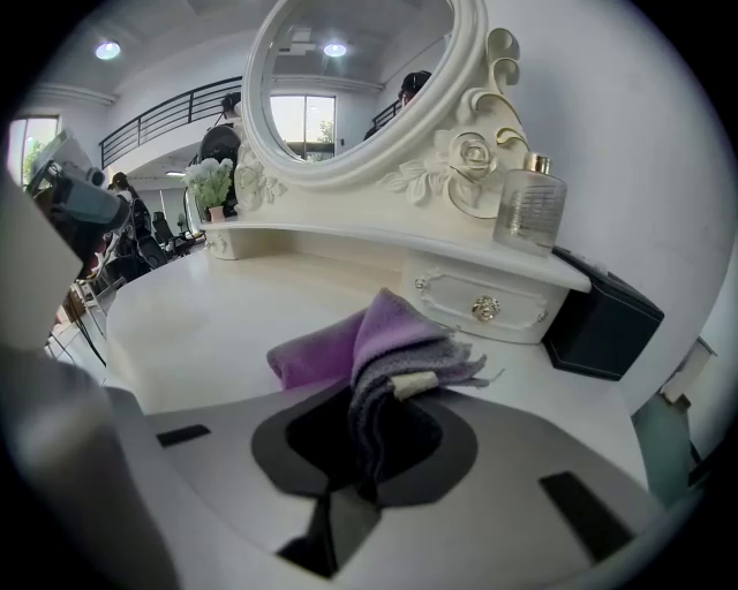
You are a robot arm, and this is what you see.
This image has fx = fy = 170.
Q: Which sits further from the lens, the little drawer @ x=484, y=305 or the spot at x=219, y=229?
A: the spot at x=219, y=229
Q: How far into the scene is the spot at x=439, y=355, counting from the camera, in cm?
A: 7.9 centimeters
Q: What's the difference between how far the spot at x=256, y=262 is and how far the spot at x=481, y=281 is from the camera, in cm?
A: 19.8 centimeters
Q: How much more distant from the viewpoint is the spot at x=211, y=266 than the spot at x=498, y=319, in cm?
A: 17.7 centimeters
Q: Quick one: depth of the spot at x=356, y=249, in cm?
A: 32.3 centimeters
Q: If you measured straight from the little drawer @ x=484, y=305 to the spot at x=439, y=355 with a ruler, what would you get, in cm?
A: 10.1 centimeters
